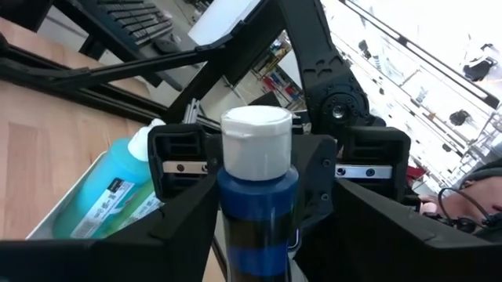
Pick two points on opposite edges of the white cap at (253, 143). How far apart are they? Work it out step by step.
True size ≈ 2.5 cm
Edge pixels: (223, 143), (290, 143)
Size in pixels = 290 − 223 = 67 px
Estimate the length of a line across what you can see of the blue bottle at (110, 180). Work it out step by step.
True size ≈ 4.6 cm
Edge pixels: (94, 168), (131, 197)
Size in pixels = √((131 − 94)² + (197 − 168)²) = 47 px
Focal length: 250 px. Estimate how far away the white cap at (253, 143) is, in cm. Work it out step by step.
Distance from the camera = focal length × true size ÷ size in pixels = 250 × 2.5 ÷ 67 = 9.3 cm
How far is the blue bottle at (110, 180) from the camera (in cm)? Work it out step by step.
Distance from the camera = focal length × true size ÷ size in pixels = 250 × 4.6 ÷ 47 = 24.5 cm
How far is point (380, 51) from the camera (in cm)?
410.9
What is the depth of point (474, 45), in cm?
330.1
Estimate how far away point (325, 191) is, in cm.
16.1
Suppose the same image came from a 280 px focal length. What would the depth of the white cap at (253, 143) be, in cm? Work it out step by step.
Distance from the camera = focal length × true size ÷ size in pixels = 280 × 2.5 ÷ 67 = 10.4 cm
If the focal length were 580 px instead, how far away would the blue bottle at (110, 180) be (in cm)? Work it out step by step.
Distance from the camera = focal length × true size ÷ size in pixels = 580 × 4.6 ÷ 47 = 56.8 cm
